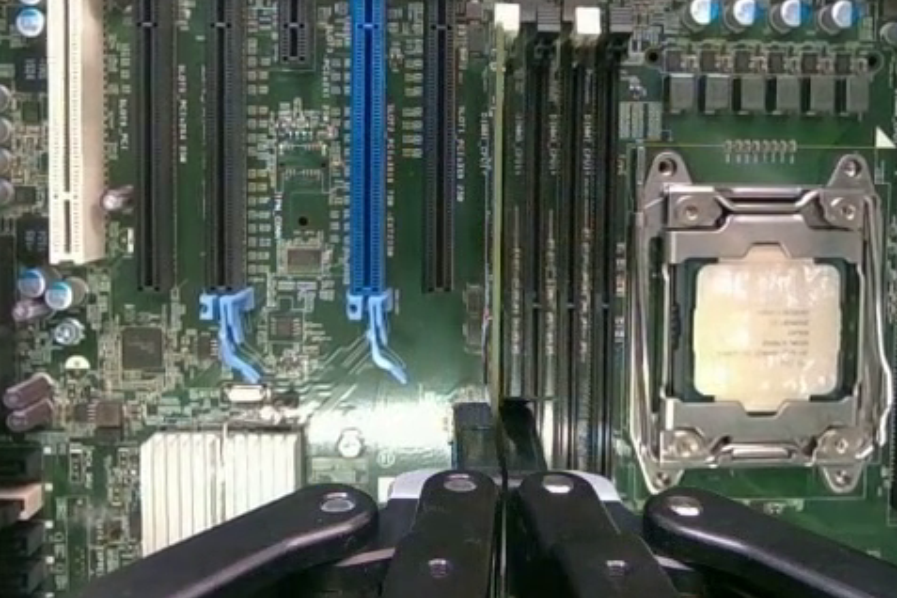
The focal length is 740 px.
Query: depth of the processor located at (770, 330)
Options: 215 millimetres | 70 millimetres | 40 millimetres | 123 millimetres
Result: 215 millimetres
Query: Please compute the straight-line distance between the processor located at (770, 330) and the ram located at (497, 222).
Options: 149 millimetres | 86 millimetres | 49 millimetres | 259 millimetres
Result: 86 millimetres
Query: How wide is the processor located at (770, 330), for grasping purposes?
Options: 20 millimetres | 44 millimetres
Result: 44 millimetres
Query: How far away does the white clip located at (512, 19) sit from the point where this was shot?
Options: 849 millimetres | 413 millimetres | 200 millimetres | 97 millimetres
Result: 200 millimetres
